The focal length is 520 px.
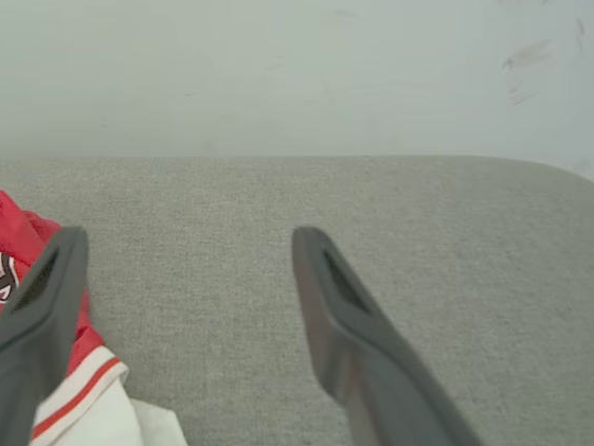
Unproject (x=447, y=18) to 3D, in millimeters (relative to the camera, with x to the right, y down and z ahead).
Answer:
(154, -215, 580)

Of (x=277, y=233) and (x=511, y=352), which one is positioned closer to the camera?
(x=511, y=352)

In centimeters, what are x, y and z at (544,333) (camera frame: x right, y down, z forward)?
(12.9, 5.8, 30.7)

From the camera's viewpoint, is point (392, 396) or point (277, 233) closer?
point (392, 396)

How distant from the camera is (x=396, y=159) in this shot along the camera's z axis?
46.4 cm

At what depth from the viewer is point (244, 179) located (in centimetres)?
41.0

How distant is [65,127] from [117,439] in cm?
50.5

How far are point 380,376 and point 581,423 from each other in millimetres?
229

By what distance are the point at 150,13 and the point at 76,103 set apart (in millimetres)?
140

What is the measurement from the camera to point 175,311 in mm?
279

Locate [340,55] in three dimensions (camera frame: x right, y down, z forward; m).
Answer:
(0.046, -0.184, 0.585)

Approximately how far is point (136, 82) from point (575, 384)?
489 millimetres

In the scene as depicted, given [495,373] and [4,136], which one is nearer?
[495,373]

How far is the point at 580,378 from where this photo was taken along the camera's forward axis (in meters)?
0.284

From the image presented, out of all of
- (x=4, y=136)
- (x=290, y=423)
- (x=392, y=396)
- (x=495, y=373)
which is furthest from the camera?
(x=4, y=136)

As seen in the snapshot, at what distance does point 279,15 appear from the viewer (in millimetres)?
550

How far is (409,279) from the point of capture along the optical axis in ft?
1.071

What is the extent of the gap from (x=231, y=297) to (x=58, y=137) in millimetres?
419

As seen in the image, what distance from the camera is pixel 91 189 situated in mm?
373

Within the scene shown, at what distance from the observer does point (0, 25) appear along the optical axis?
50.6 centimetres

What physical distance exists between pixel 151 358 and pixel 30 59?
1.448 feet

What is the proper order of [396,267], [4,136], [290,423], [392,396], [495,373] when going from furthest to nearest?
[4,136], [396,267], [495,373], [290,423], [392,396]

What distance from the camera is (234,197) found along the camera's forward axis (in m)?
0.383
